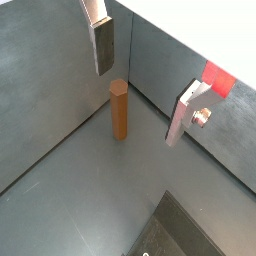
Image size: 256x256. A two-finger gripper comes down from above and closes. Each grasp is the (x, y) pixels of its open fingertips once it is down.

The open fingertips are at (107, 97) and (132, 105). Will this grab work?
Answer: Yes

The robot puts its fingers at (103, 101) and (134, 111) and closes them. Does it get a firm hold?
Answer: Yes

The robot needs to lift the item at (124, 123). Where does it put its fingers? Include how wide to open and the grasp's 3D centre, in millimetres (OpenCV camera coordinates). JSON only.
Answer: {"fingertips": [[104, 104], [133, 102]], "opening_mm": 53, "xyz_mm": [-11, -35, 289]}

